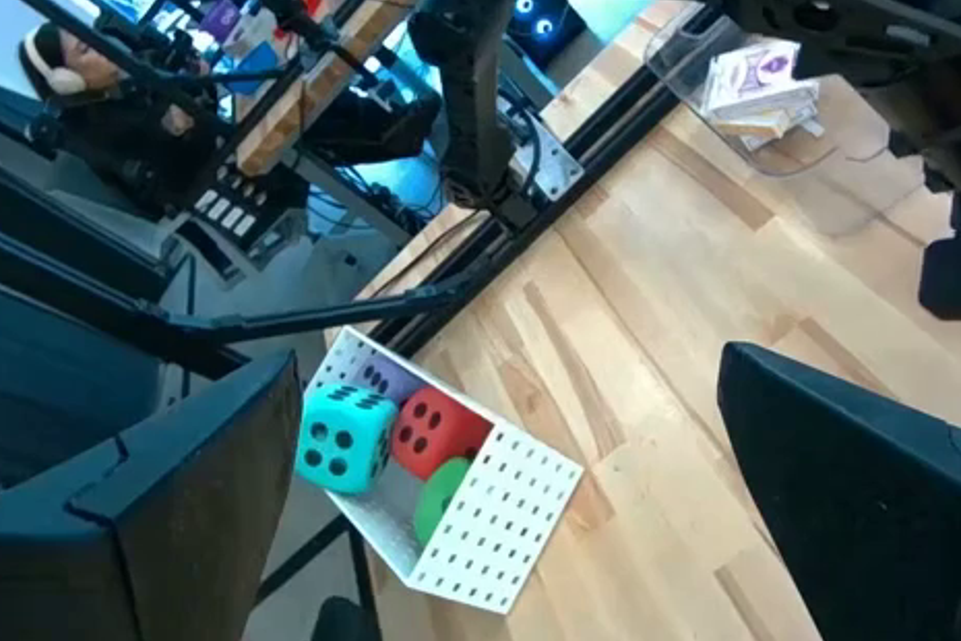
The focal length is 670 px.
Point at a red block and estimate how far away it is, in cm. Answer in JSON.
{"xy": [439, 431], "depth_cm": 60.3}
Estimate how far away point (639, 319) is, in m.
0.63
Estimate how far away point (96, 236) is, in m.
3.62
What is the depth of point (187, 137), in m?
1.86
